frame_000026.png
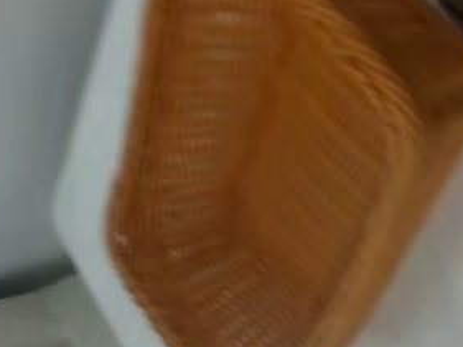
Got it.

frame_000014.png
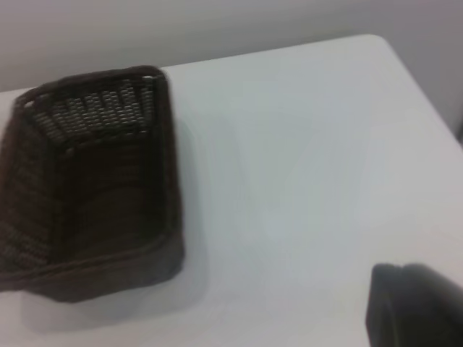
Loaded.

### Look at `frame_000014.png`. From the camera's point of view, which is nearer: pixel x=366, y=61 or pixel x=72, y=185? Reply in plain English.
Should be pixel x=72, y=185.

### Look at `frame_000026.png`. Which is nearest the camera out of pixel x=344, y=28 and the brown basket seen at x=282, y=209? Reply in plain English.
Pixel x=344, y=28 is nearer.

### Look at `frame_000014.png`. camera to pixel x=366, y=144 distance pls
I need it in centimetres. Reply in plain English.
That's 56.1 cm.

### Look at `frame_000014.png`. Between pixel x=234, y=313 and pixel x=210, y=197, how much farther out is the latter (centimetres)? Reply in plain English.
by 9.5 cm

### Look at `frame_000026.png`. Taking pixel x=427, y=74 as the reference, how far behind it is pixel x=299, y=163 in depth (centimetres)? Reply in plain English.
Pixel x=299, y=163 sits 15.8 cm further back.

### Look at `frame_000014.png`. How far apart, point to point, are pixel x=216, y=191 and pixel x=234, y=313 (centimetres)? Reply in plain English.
I'd say 15.4 cm.

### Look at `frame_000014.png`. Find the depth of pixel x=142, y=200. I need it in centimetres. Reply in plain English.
Somewhere near 52.5 cm.

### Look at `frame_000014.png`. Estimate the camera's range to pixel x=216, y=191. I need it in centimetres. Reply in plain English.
It's 52.7 cm away.

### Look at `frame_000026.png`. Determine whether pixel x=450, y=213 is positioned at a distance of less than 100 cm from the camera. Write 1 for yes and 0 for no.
1

